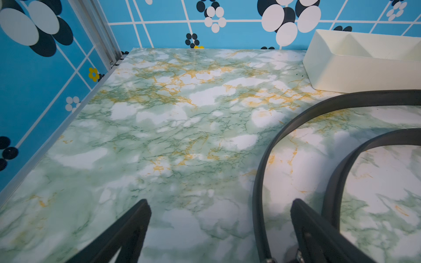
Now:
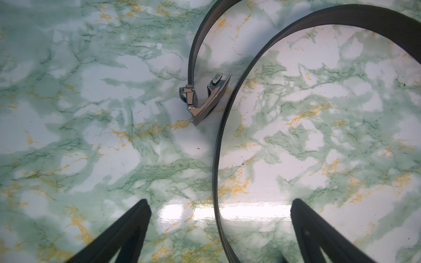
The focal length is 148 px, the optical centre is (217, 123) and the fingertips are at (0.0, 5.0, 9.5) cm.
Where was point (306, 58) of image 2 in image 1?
[381, 186]
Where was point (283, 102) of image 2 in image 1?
[395, 259]
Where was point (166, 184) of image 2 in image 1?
out of view
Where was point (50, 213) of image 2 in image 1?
out of view
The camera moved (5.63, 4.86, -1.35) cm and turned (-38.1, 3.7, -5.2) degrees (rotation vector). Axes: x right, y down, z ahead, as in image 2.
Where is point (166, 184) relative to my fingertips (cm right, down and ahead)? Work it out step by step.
Match in image 1: out of view, so can't triangulate
Estimated depth ~ 19.0 cm
Right of the camera ~ -6.6 cm
Down from the camera ~ 7.3 cm
From the fingertips = (right, down, depth) - fingertips = (-6.6, 7.3, 19.0) - (0.0, 5.0, 9.5) = (-6.6, 2.3, 9.5) cm
Between the fingers? no
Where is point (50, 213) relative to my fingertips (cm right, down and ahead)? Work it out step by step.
Match in image 1: out of view, so can't triangulate
Estimated depth ~ 17.4 cm
Right of the camera ~ -19.7 cm
Down from the camera ~ 9.9 cm
From the fingertips = (right, down, depth) - fingertips = (-19.7, 9.9, 17.4) - (0.0, 5.0, 9.5) = (-19.7, 4.9, 7.9) cm
Between the fingers? no
